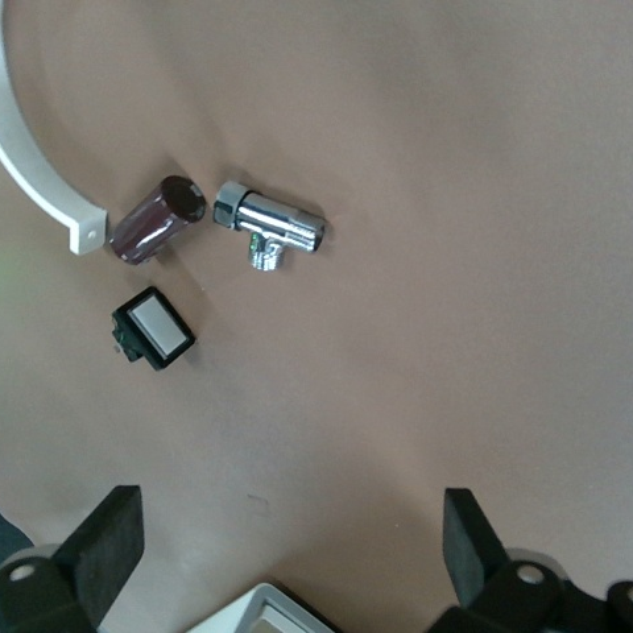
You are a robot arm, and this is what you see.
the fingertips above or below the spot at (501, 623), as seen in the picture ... Above.
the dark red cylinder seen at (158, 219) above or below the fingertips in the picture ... Above.
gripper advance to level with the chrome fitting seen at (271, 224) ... 11 centimetres.
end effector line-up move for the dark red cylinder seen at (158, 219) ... Left by 8 centimetres, up by 11 centimetres.
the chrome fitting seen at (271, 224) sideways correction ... Left by 2 centimetres.
